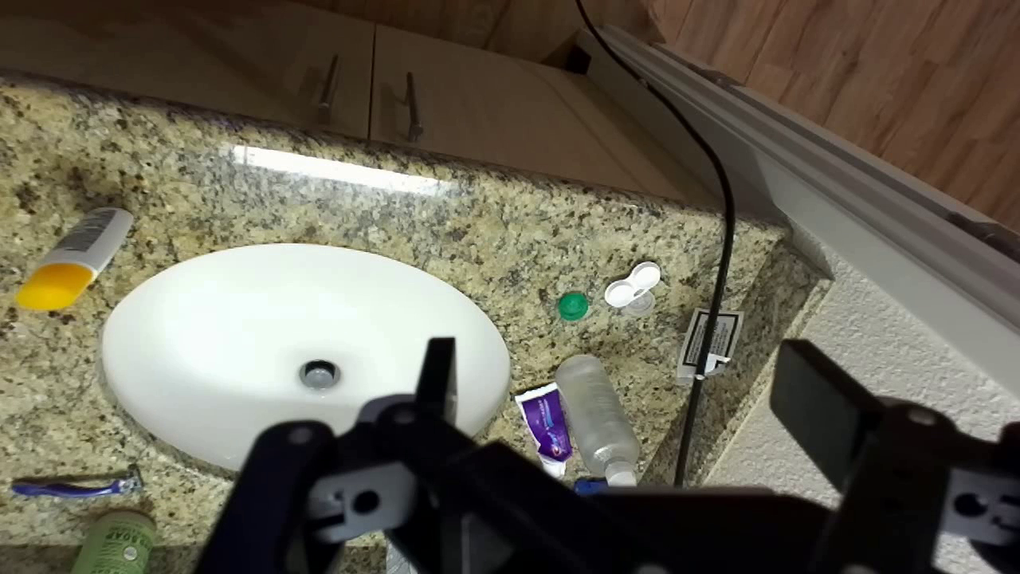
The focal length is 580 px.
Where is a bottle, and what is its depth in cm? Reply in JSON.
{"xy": [596, 419], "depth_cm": 57.8}
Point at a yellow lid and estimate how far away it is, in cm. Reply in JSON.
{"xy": [58, 281], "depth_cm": 38.5}
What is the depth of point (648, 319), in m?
0.640
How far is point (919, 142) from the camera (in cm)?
160.1
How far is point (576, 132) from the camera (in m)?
0.687
